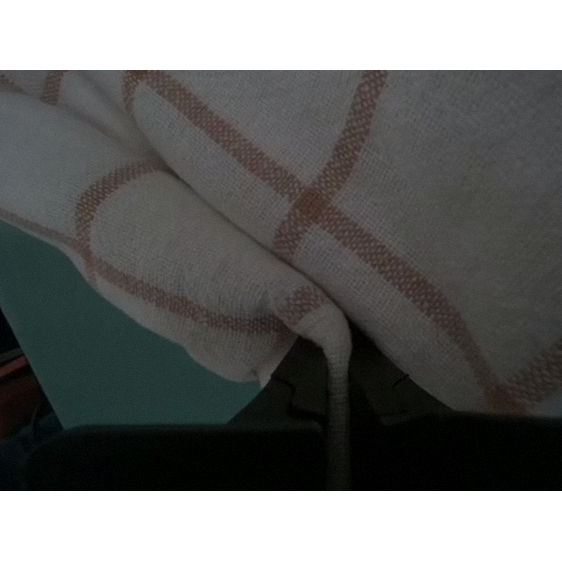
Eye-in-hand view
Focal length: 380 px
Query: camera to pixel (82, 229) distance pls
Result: 11.8 cm.
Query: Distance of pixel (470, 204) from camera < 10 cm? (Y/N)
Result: Y.
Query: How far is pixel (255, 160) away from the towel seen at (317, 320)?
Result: 4.6 cm.
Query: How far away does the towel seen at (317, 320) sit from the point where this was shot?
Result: 9.3 cm.
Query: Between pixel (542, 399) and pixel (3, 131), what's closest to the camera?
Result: Pixel (542, 399).
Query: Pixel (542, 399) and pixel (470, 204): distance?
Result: 4.9 cm.
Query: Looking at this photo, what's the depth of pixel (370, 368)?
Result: 7.8 cm.
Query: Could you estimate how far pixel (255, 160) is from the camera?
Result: 10.2 cm.
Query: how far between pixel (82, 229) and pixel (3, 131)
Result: 5.0 cm.
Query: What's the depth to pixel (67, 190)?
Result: 11.9 cm.
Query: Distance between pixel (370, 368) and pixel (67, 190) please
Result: 10.5 cm.
